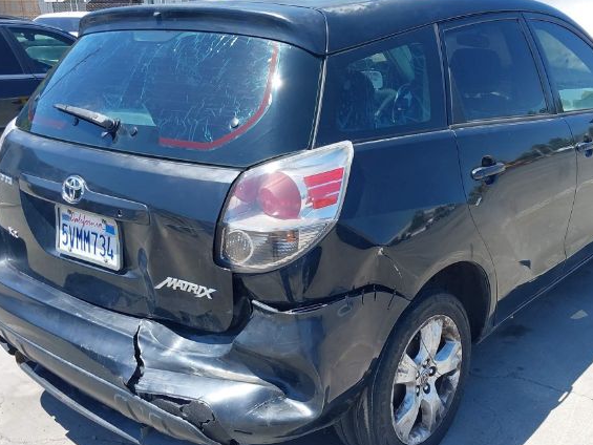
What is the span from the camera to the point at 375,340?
2.42 meters

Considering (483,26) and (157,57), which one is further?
(483,26)

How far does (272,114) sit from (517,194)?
134 centimetres

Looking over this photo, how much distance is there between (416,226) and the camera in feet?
8.29

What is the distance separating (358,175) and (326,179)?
132mm

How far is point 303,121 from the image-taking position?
2346 millimetres

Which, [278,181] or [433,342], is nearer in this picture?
[278,181]

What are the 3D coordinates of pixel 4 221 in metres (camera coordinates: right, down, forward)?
(-1.20, 0.00, 3.02)

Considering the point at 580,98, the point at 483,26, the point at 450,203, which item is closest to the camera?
the point at 450,203

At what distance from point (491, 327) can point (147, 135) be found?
69.1 inches

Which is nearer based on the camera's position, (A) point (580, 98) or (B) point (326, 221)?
(B) point (326, 221)

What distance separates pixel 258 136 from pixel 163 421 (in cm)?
97

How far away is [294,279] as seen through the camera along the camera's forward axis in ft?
7.26

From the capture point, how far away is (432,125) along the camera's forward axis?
276 cm

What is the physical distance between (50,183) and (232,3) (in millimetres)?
960

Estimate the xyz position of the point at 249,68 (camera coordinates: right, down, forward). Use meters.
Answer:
(-0.16, -0.53, 2.47)

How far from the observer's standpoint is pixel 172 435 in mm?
2324

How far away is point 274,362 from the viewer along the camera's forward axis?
224 cm

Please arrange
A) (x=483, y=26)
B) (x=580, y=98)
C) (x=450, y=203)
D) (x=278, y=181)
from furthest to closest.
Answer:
1. (x=580, y=98)
2. (x=483, y=26)
3. (x=450, y=203)
4. (x=278, y=181)

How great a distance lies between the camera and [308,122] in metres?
2.35

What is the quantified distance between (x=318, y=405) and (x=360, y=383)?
0.22 m

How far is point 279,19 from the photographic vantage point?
2473 mm

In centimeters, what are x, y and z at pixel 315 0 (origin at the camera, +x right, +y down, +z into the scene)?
(8, -90, 288)
